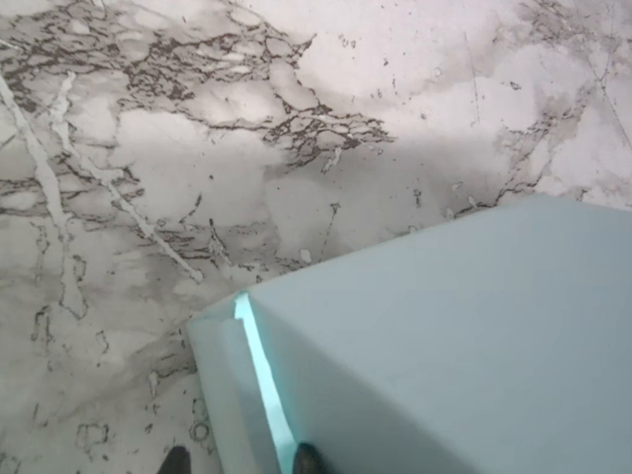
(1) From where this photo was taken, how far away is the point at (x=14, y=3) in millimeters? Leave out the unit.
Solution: 119
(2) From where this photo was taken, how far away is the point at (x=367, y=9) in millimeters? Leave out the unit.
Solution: 214
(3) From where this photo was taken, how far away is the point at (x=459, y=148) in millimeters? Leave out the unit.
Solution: 228
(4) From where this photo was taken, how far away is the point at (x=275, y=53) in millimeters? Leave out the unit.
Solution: 176
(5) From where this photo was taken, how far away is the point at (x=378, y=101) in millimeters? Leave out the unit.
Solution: 203
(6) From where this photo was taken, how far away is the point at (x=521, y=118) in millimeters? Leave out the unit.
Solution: 265
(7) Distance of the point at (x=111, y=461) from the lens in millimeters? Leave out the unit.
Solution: 110
